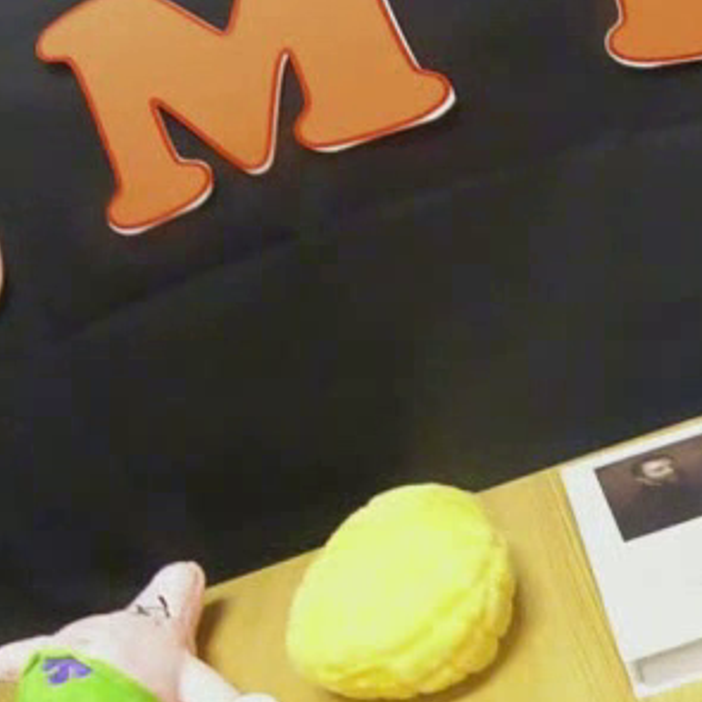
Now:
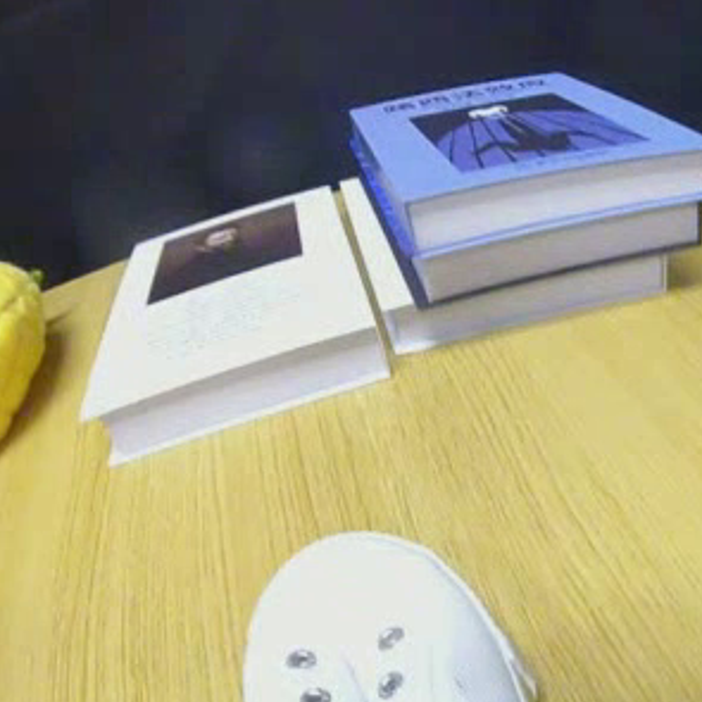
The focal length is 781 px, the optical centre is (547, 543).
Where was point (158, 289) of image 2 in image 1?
[625, 524]
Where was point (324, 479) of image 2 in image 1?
out of view
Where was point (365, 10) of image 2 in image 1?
out of view
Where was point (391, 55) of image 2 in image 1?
out of view
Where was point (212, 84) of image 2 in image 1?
[586, 298]
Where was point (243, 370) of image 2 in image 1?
out of view
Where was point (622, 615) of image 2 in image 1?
out of view
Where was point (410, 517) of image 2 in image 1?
out of view
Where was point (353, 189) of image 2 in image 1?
out of view
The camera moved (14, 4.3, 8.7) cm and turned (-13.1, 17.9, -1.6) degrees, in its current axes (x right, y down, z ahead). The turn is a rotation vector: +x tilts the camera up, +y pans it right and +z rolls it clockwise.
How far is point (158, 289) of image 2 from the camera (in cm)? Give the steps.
Match in image 1: (625, 524)
Lens distortion: too large to triangulate
Depth: about 43.2 cm
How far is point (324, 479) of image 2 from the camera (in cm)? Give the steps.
Match in image 1: out of view, so can't triangulate
Depth: about 33.6 cm
